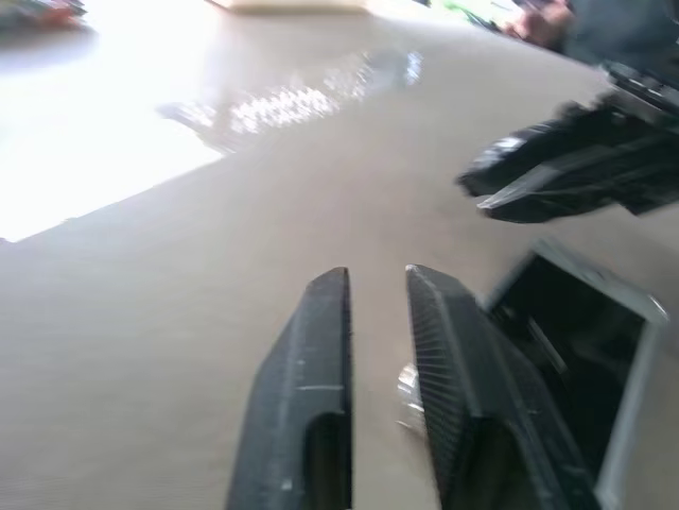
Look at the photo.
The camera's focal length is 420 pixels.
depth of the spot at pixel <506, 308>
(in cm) Its depth is about 17.2 centimeters.
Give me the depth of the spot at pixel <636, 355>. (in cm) Around 16.5 centimeters.
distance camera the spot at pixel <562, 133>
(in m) The camera is 0.185 meters from the spot at pixel <562, 133>.
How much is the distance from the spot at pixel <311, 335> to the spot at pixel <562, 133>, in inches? That's roughly 6.7 inches.
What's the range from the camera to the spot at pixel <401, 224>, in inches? 8.1 inches.
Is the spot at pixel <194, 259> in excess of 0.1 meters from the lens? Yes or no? Yes
